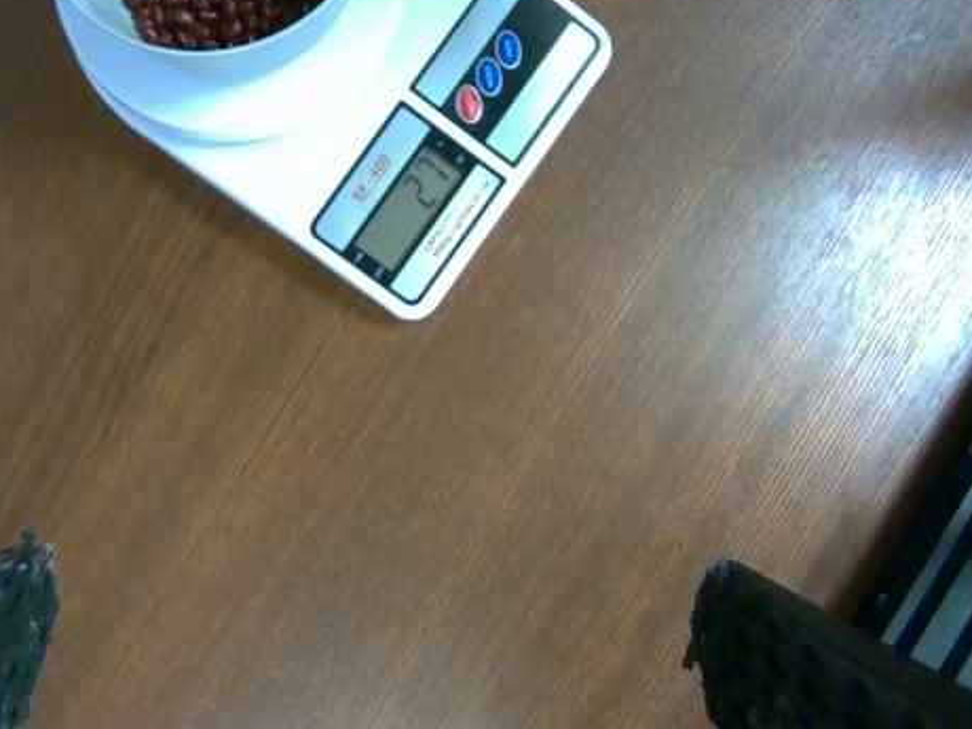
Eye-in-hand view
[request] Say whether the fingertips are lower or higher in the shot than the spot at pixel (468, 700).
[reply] Higher
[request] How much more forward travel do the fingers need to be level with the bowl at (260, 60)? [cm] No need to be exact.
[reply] 20 cm
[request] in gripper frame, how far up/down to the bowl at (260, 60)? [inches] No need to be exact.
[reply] Up 2 in
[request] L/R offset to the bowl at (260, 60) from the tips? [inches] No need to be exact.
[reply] Left 2 in
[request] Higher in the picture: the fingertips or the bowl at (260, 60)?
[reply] The bowl at (260, 60)
